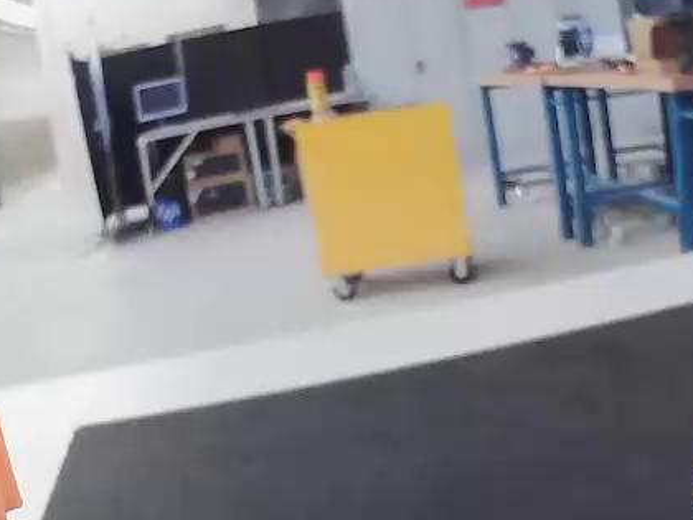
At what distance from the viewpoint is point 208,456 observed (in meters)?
0.763

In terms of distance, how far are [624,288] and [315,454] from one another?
49.3 centimetres

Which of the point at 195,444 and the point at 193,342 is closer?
the point at 195,444

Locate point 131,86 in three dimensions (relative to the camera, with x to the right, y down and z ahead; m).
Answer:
(-1.639, -1.323, 6.660)

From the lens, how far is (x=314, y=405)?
0.845m

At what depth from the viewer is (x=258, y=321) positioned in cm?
373.0

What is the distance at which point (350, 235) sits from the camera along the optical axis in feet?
12.768

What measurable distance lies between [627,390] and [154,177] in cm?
610.7

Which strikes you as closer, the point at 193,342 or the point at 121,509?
the point at 121,509

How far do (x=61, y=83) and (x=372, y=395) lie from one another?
7760 mm

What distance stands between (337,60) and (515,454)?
6.283 meters

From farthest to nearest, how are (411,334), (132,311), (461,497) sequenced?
(132,311) > (411,334) > (461,497)

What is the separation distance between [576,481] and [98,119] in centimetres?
653.7

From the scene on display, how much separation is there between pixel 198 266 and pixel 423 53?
2.819 metres

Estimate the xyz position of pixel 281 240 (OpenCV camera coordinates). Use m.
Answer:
(-0.384, -0.117, 5.381)

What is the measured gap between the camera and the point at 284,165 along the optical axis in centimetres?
659.1

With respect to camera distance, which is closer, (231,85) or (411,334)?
(411,334)

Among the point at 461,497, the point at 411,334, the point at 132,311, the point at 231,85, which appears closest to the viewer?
the point at 461,497

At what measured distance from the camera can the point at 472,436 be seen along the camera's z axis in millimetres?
719

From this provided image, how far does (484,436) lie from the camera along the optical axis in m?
0.715

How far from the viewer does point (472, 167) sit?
699.1cm

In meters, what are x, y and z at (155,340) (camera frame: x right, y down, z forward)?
(-0.790, 0.332, 3.703)

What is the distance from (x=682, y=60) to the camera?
295.7cm
